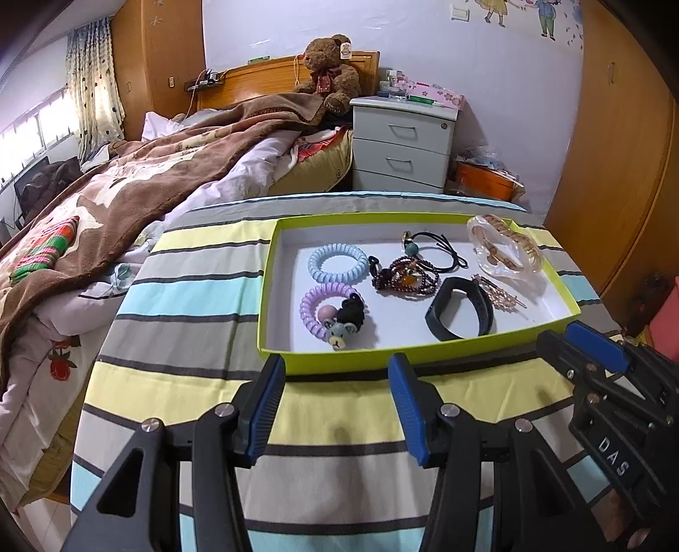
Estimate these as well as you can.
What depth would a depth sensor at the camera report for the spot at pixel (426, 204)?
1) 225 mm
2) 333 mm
2
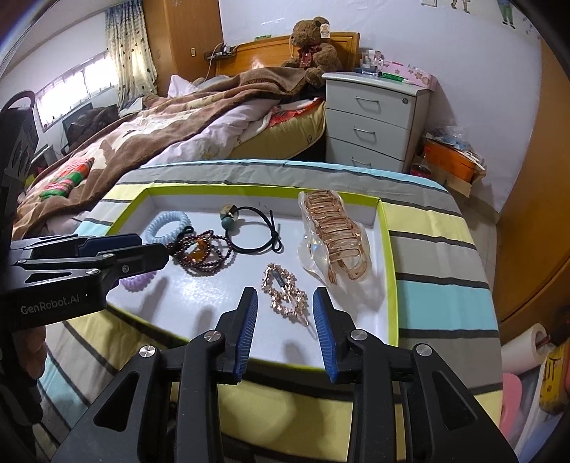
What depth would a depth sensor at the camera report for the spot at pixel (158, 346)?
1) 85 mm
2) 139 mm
2
